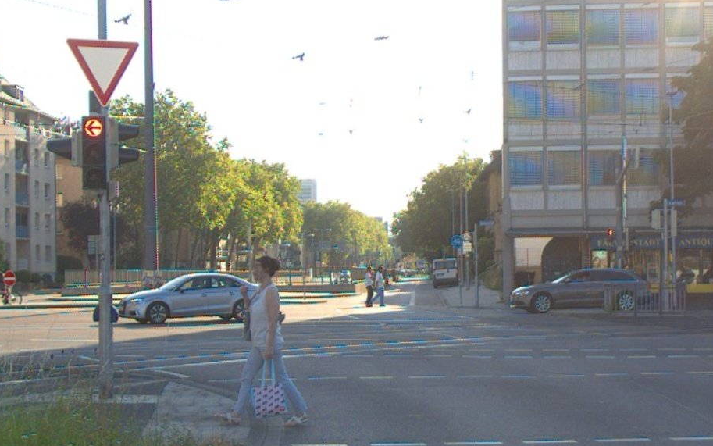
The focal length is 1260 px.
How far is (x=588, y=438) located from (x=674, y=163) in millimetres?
45215

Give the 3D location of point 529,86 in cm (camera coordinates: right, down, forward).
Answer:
(801, -600, 5806)

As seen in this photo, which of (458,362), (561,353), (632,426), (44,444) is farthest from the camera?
(561,353)

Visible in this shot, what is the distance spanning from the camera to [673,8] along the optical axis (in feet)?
188

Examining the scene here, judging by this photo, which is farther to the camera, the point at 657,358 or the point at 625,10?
the point at 625,10

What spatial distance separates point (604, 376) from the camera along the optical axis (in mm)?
17501

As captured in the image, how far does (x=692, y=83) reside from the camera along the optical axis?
2036 inches

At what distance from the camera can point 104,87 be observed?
14.8 meters

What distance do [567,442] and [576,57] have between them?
4845 cm

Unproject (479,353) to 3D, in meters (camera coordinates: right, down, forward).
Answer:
(2.18, 2.19, 22.15)

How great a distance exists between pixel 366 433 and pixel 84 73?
224 inches

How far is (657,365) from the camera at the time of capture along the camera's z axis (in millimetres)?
19103

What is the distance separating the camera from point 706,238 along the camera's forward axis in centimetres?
5524

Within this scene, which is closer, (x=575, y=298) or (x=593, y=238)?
(x=575, y=298)

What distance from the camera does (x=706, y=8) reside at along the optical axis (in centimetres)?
5705

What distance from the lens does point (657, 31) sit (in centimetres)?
5738

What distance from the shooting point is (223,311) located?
38138 mm

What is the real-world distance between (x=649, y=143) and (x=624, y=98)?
2.29 m

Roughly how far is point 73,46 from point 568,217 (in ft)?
148

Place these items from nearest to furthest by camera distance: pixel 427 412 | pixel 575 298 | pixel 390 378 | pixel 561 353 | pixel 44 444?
pixel 44 444
pixel 427 412
pixel 390 378
pixel 561 353
pixel 575 298

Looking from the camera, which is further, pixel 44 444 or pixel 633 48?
pixel 633 48

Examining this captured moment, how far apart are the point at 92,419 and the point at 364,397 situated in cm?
659

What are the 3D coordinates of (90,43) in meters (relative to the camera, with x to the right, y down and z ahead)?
(-3.04, -1.96, 14.81)
